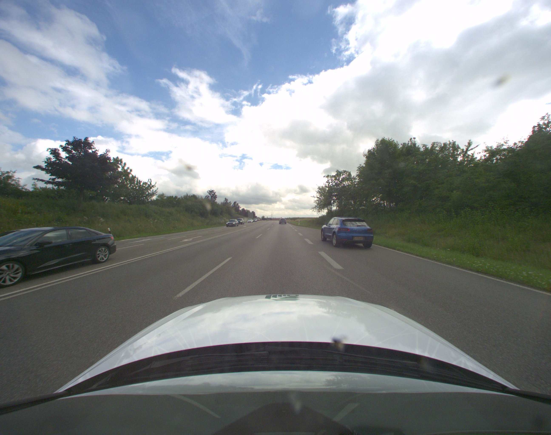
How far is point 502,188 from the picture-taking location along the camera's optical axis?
1201cm

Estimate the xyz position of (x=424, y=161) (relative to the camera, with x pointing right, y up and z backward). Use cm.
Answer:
(1452, 539, -2061)

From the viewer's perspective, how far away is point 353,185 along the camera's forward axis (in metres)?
33.2

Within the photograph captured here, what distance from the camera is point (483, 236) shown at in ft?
35.8

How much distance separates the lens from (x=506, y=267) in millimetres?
6228

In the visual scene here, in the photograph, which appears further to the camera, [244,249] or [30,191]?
[30,191]

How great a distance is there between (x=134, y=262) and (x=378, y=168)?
951 inches

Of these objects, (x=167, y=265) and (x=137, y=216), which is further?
(x=137, y=216)

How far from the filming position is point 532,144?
1208 centimetres

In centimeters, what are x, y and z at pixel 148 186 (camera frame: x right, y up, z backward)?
(-2308, 525, -3631)

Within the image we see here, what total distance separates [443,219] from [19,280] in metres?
20.6

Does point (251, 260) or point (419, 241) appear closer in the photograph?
point (251, 260)

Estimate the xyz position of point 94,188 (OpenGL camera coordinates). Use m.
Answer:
(-19.33, 2.92, -21.55)

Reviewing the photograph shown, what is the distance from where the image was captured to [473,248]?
9.60 metres

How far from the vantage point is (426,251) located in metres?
9.21

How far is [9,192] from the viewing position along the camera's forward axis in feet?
67.4

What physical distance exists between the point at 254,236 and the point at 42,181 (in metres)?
21.3

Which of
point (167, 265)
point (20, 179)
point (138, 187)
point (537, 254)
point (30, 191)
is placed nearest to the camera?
point (167, 265)

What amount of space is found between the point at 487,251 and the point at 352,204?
2134cm

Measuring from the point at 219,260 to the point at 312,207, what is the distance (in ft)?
125

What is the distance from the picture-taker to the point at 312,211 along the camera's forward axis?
4423 centimetres

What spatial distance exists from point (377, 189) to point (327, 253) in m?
17.3

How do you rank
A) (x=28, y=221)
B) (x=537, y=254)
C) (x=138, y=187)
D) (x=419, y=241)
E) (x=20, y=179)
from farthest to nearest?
(x=138, y=187), (x=20, y=179), (x=28, y=221), (x=419, y=241), (x=537, y=254)
